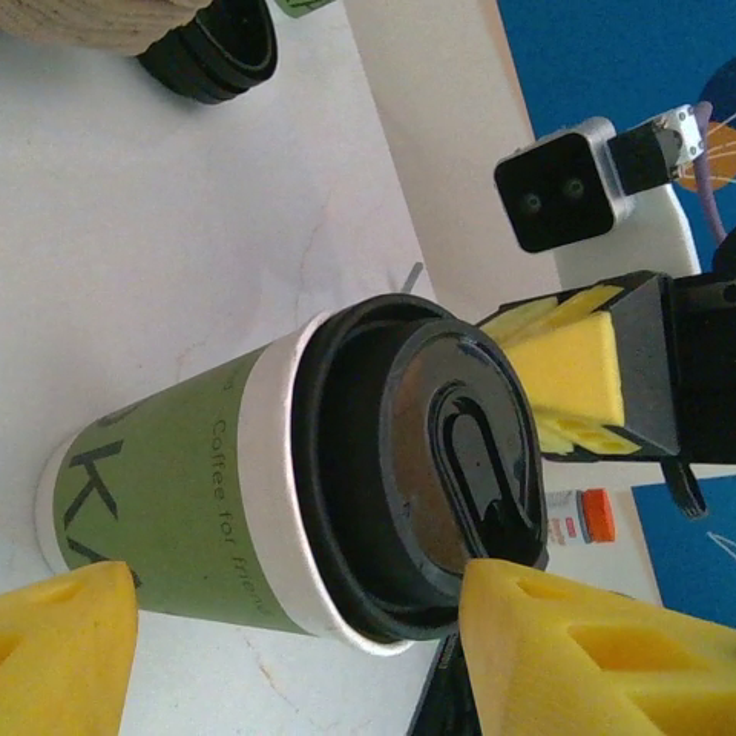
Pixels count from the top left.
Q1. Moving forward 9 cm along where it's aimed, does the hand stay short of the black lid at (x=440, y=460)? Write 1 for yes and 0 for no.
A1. 0

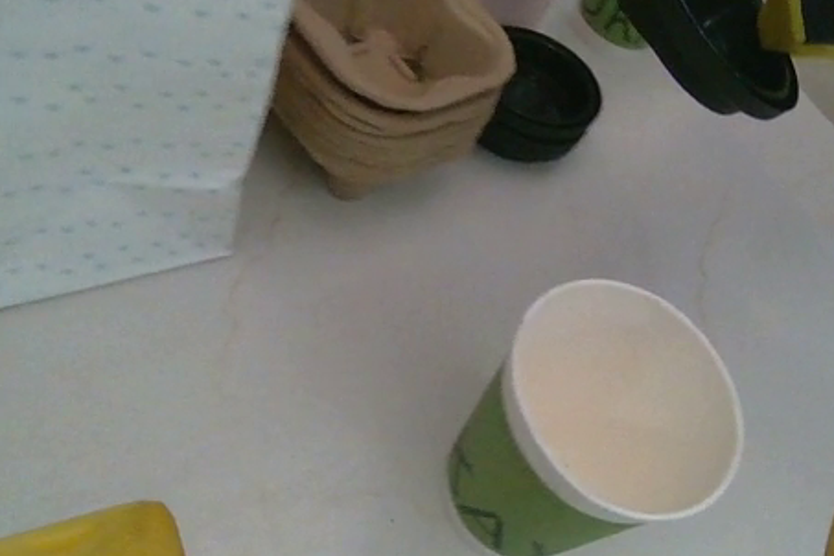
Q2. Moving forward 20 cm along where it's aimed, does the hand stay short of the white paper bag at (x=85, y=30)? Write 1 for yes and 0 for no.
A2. 0

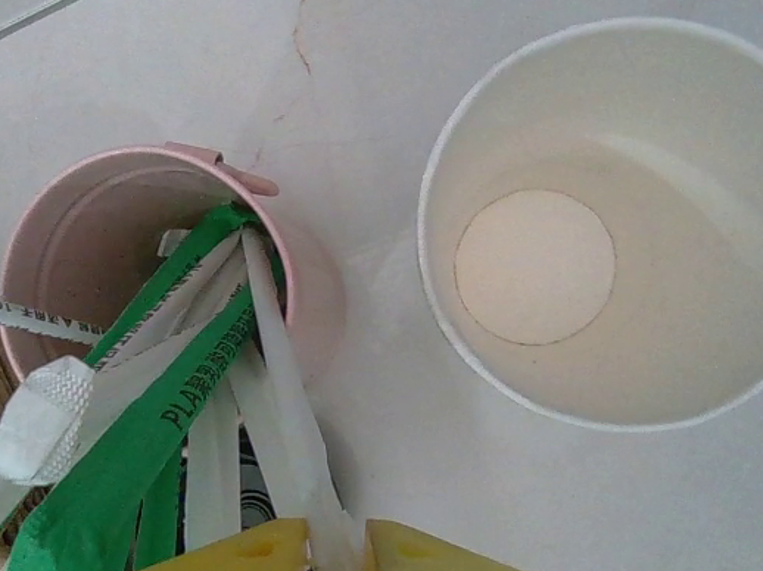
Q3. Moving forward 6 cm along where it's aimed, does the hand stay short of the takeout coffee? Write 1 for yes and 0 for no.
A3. 1

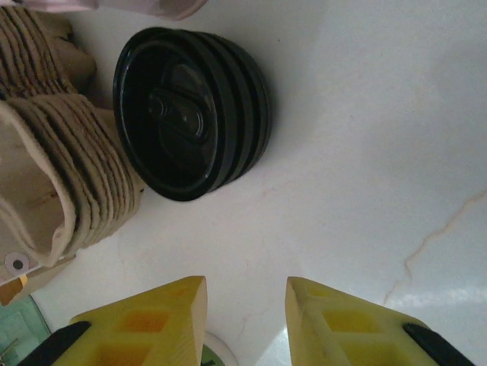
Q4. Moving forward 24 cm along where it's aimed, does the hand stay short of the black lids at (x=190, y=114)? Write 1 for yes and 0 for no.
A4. 0

